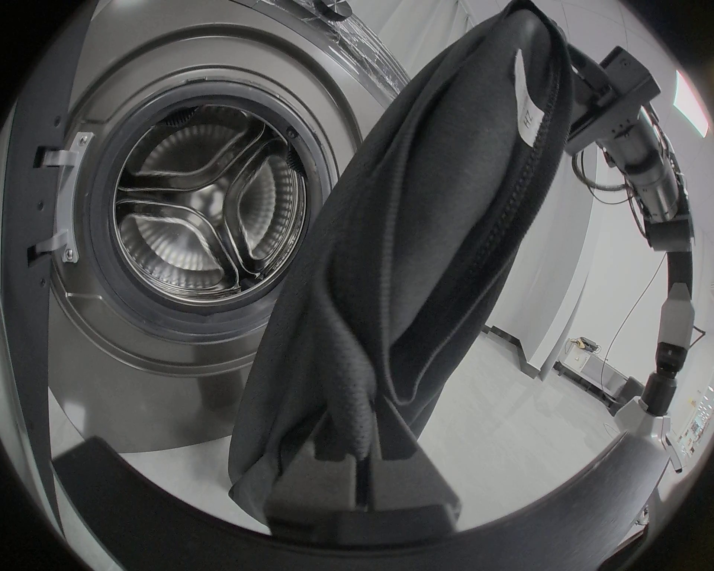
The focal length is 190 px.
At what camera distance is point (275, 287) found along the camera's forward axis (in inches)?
13.34

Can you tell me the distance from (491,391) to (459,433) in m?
0.515

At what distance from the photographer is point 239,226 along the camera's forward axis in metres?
0.454

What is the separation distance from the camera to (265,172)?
45.8 cm

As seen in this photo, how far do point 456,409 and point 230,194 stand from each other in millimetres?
1103

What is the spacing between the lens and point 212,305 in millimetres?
281

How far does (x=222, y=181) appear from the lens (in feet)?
1.229

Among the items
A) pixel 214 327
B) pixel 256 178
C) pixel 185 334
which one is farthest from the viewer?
pixel 256 178

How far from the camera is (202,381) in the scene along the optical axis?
0.240m

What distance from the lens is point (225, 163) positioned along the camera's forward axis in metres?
0.363

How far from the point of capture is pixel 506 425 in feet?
2.068

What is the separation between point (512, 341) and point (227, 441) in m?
2.945

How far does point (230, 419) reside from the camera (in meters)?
0.306

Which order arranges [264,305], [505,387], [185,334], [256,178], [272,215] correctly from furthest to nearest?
[505,387] > [272,215] > [256,178] > [264,305] > [185,334]

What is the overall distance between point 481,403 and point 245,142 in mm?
1357

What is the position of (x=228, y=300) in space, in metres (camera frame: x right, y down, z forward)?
(-0.228, 0.028, 0.303)

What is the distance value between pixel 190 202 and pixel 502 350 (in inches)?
98.18

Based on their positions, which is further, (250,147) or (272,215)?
(272,215)

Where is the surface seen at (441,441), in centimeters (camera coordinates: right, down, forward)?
(28.8, 53.5, 51.4)

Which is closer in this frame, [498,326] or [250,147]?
[250,147]

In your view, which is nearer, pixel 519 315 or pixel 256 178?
pixel 256 178

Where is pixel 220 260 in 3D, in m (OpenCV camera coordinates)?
(-0.374, -0.067, 0.460)

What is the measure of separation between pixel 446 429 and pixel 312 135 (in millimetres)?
909
